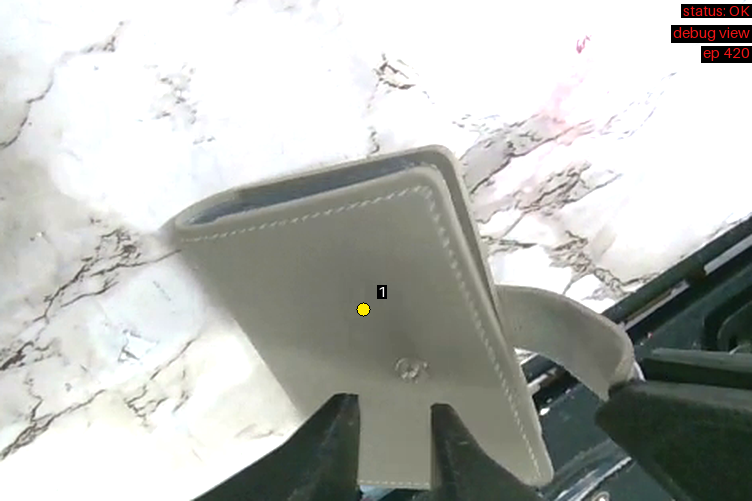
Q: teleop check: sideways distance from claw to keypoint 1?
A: 0.6cm to the left
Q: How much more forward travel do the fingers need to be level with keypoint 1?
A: about 2.3cm
